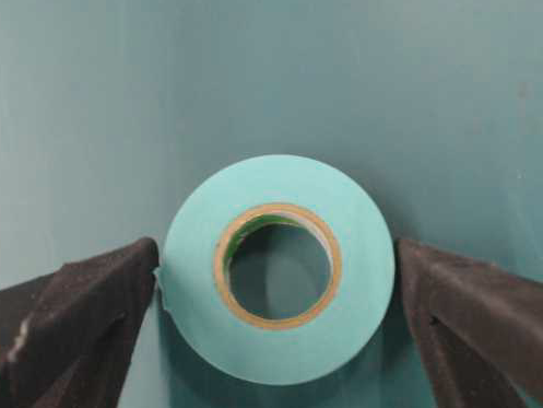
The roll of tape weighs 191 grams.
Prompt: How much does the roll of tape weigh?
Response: 191 grams

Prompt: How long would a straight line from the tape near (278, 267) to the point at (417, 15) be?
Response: Approximately 7.6 cm.

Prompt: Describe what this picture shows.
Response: A light teal roll of tape with a cardboard core sits between two dark gripper fingers, above a blue-green surface.

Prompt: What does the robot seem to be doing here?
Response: Gripping a roll of tape

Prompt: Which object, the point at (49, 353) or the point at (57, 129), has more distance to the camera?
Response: I think the point at (57, 129).

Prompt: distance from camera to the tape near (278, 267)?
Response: That's 17.4 cm.

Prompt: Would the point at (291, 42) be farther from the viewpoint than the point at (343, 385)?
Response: Yes

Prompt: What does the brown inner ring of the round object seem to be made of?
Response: Cardboard

